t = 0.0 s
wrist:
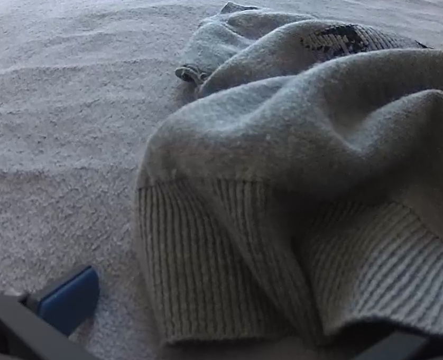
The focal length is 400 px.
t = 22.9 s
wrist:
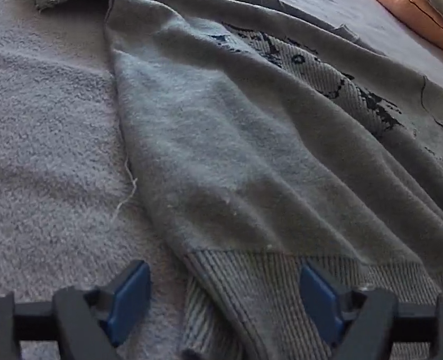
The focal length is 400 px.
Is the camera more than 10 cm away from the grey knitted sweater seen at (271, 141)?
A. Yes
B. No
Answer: A
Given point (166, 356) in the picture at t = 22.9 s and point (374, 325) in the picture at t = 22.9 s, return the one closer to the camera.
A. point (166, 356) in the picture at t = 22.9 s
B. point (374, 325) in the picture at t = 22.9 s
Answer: B
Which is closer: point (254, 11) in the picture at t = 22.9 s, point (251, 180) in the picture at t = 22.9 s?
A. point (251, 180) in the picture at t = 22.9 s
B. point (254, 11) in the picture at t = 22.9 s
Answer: A
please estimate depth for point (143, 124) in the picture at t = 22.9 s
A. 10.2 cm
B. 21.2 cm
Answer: B
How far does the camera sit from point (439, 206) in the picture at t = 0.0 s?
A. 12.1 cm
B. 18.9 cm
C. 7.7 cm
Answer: A
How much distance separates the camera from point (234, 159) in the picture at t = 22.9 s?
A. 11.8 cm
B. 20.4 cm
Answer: B
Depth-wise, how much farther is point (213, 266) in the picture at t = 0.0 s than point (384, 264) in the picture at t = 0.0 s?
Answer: 2.4 cm
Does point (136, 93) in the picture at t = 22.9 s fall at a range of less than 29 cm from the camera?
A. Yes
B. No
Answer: A
